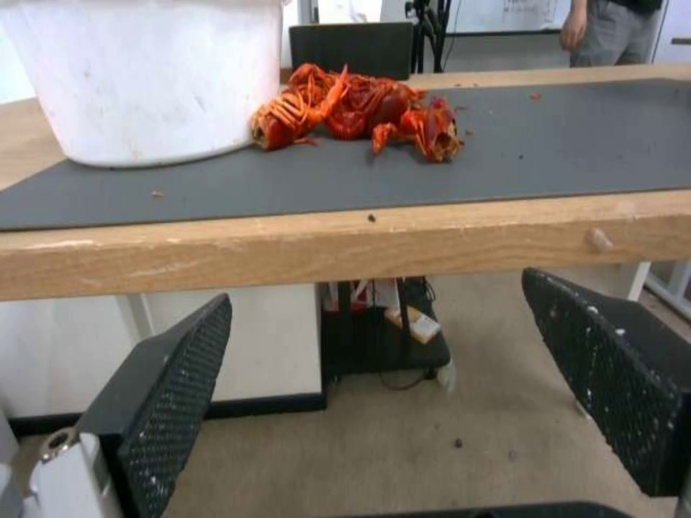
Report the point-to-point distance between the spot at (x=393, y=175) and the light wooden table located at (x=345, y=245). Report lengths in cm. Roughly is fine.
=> About 7 cm
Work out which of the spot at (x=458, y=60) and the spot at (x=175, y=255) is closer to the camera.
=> The spot at (x=175, y=255)
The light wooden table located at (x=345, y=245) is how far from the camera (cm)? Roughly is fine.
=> About 18 cm
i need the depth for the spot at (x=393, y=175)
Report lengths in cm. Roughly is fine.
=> About 24 cm
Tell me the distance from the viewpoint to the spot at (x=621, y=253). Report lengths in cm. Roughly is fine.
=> About 19 cm
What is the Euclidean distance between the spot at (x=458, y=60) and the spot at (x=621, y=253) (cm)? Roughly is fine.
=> About 274 cm
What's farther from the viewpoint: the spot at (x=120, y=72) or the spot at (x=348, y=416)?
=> The spot at (x=348, y=416)
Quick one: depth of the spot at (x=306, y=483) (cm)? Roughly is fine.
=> About 94 cm
